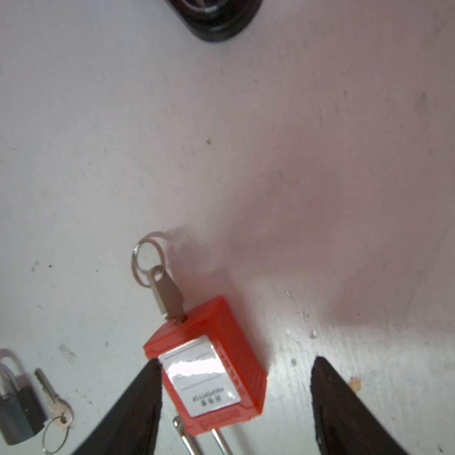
Input: Tell me whether the red plastic padlock located at [205, 366] is left or right of the end effector. Answer in a sentence.
Output: Compared with the jaws, the red plastic padlock located at [205, 366] is off to the left.
